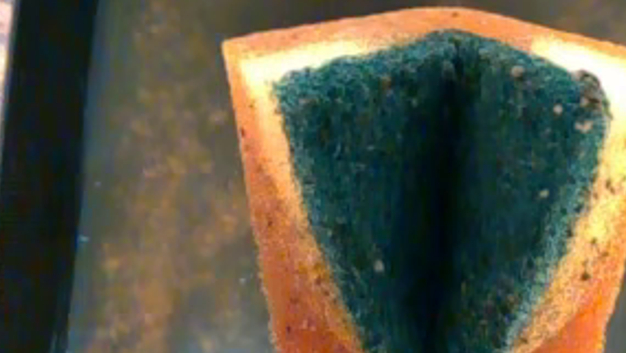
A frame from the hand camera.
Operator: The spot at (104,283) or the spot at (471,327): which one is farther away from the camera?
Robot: the spot at (104,283)
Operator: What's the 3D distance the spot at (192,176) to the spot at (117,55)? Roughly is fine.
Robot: 41 mm
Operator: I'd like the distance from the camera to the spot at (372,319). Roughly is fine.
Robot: 79 mm
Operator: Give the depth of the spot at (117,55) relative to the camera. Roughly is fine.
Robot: 218 mm
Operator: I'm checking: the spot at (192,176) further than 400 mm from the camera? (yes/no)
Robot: no
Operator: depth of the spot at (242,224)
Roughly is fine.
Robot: 217 mm
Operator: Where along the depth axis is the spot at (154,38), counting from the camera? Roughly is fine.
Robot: 218 mm
